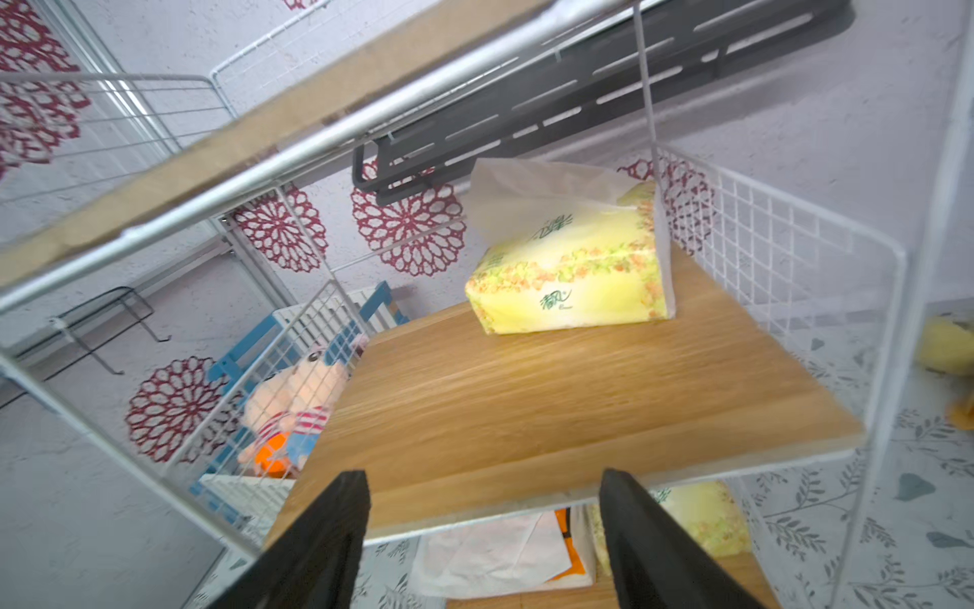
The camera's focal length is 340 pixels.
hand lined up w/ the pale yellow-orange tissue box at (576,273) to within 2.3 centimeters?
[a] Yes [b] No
b

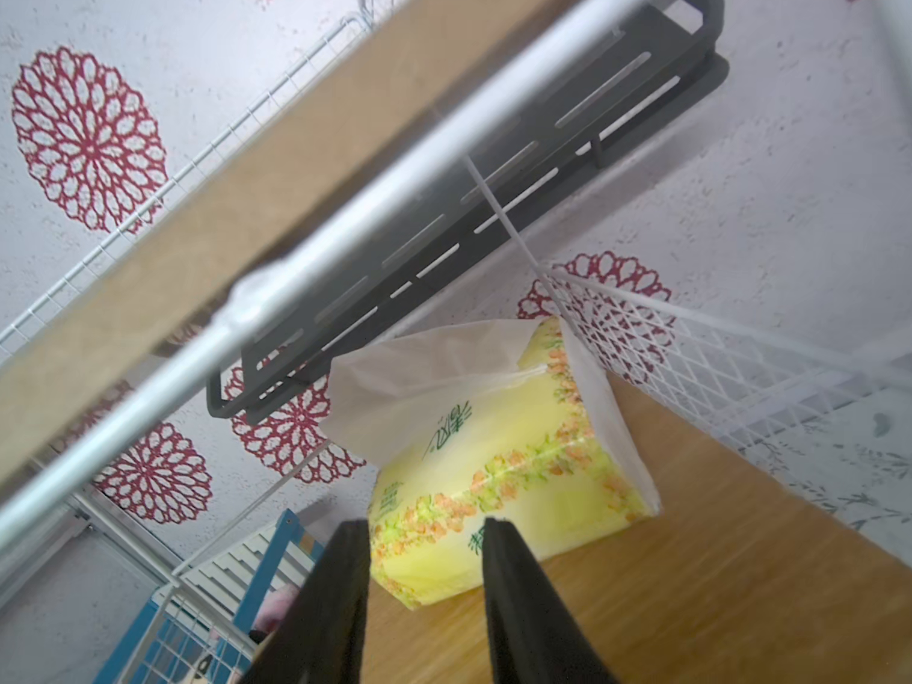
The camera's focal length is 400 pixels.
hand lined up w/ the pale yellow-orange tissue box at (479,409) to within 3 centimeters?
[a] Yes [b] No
b

